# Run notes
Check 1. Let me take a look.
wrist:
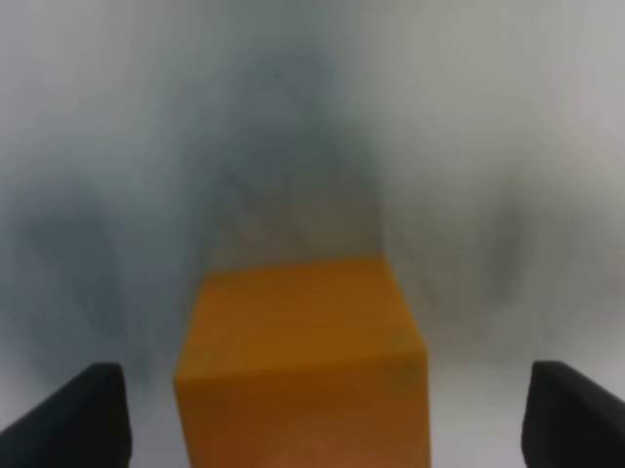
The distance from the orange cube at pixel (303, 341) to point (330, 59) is 5.7cm.
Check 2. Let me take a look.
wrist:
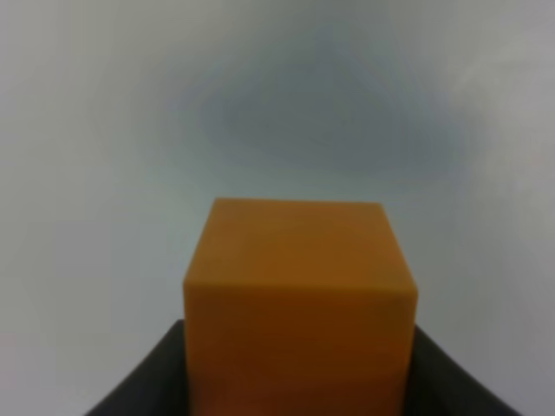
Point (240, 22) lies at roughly 21.9cm from the camera.
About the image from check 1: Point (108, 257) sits 13.4cm from the camera.
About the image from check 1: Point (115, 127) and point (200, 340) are 4.8cm apart.
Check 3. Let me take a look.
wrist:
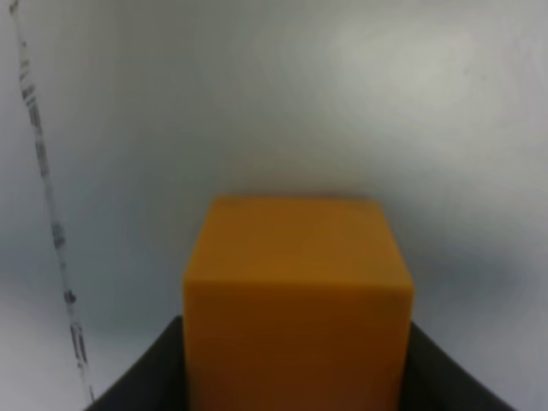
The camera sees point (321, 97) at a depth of 11.8cm.
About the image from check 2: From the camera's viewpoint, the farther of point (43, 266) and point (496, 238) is point (43, 266).
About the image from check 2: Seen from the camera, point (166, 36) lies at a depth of 22.6cm.
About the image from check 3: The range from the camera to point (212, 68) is 11.6cm.
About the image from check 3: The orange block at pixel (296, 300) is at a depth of 8.9cm.
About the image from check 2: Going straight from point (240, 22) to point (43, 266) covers 16.6cm.
